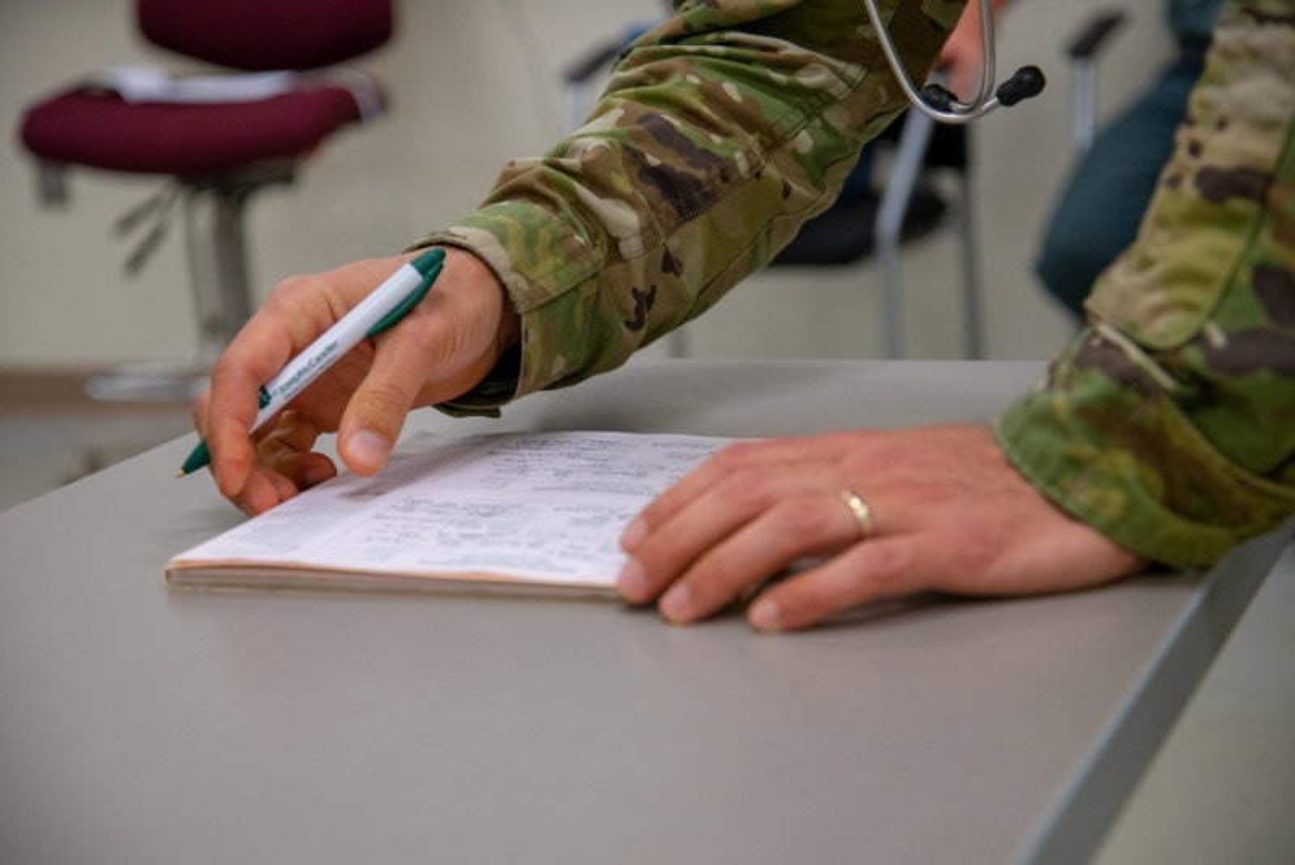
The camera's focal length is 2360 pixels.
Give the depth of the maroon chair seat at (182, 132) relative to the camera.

263.6 centimeters

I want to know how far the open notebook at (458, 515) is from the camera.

92.6 centimeters

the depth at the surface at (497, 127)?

309.0 centimeters

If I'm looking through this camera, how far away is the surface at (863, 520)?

83.8 centimeters

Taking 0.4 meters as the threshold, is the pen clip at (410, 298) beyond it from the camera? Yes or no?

yes

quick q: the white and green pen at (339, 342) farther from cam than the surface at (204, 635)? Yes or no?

yes

